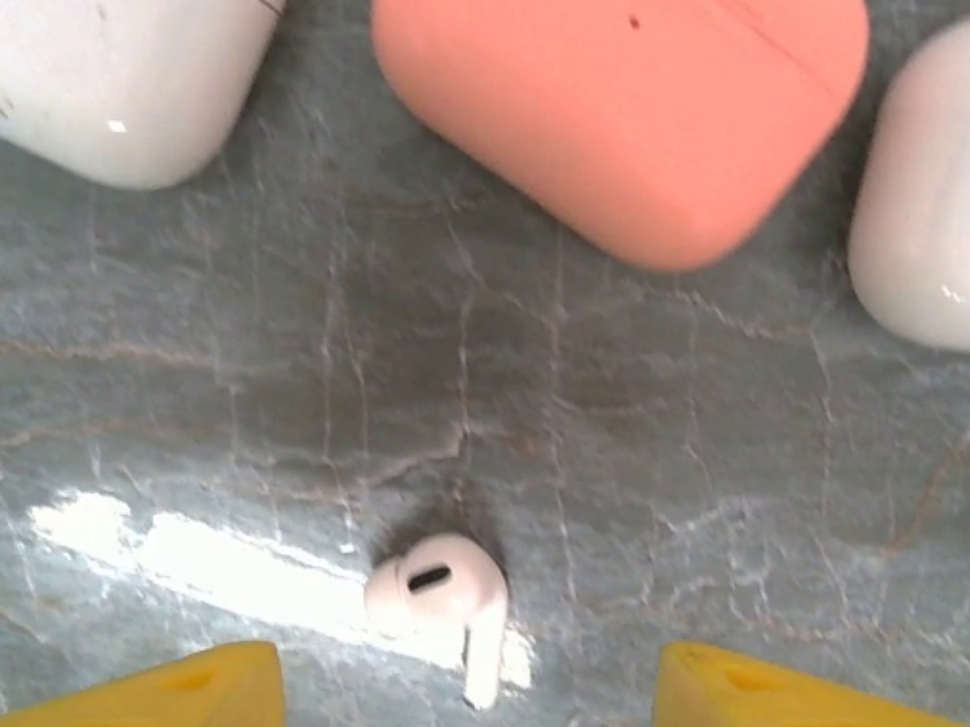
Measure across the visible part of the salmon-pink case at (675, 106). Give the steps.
Actual size ≈ 5.6 cm
Edges: (406, 106), (848, 106)
Size in the image = 848 − 406 = 442 px
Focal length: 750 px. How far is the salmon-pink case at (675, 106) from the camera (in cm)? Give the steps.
Depth = focal length × actual size / size in the image = 750 × 5.6 / 442 = 9.5 cm
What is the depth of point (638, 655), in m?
0.132
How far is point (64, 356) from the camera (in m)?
0.118
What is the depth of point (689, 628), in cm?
13.1
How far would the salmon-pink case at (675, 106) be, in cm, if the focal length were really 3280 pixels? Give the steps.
Depth = focal length × actual size / size in the image = 3280 × 5.6 / 442 = 41.6 cm
